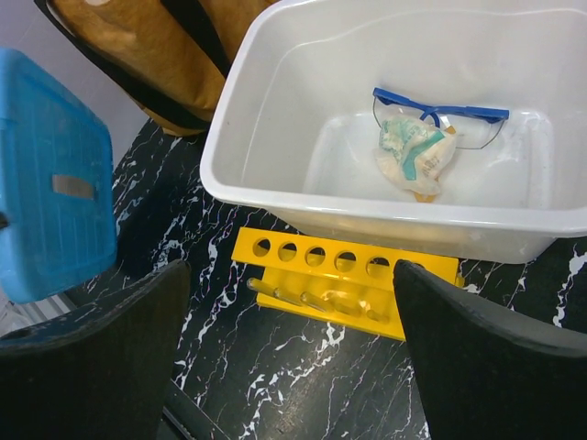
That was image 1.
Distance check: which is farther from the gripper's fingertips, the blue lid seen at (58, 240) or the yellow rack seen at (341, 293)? the blue lid
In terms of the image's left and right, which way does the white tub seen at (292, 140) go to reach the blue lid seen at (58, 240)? left
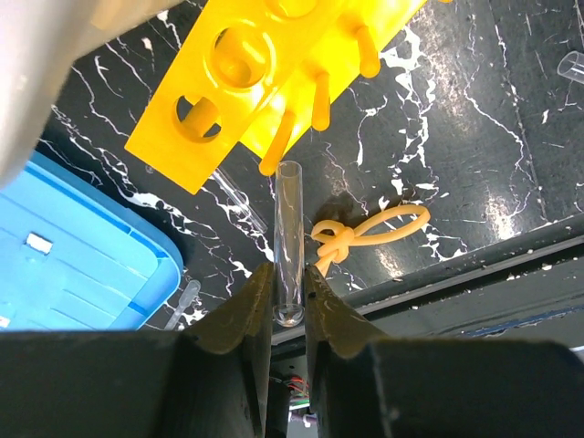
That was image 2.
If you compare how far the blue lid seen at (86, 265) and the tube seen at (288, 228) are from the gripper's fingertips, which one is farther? the blue lid
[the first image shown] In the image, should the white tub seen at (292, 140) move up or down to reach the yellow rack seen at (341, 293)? down
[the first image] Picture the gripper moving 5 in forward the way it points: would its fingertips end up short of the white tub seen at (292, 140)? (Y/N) Y
